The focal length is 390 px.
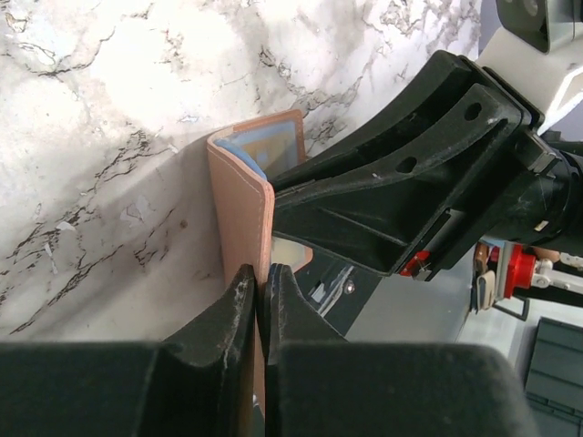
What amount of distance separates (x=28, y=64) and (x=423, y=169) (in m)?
0.148

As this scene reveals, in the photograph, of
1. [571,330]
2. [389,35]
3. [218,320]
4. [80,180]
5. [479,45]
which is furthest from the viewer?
[571,330]

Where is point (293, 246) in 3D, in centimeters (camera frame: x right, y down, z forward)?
(0.1, 1.8, 26.1)

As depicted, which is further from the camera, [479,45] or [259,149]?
[479,45]

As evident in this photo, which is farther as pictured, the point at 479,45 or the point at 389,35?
the point at 479,45

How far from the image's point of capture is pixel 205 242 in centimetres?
19.8

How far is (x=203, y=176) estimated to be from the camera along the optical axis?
0.622ft

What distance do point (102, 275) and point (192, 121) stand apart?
3.03 inches

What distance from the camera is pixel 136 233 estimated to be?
0.540 ft

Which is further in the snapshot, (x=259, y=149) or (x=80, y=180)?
(x=259, y=149)

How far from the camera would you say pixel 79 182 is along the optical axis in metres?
0.141

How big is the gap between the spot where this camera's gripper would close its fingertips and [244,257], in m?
0.010

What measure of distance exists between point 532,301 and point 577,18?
286.5 centimetres

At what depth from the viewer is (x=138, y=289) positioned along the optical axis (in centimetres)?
17.0

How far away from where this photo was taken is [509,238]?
0.696ft

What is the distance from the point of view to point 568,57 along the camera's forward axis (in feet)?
0.513

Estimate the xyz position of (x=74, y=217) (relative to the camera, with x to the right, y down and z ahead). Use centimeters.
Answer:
(-7.9, 0.0, 14.2)

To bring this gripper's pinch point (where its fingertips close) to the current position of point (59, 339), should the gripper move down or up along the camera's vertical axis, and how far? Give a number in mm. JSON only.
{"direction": "down", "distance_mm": 25}

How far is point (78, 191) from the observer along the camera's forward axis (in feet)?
0.464

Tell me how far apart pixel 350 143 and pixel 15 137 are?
0.141 m

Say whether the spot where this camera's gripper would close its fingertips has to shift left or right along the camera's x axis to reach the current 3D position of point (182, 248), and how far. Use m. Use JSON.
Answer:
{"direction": "left", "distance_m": 0.043}

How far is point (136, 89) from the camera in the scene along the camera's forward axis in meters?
0.153

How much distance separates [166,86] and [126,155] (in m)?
0.034

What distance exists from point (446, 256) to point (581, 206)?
76 millimetres

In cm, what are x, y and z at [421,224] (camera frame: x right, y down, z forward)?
(6.2, 0.3, 18.9)

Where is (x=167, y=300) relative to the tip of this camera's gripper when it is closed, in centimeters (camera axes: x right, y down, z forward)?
(-4.9, 1.8, 3.6)

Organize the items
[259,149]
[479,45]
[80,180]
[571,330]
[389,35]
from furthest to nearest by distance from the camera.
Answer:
[571,330] → [479,45] → [389,35] → [259,149] → [80,180]
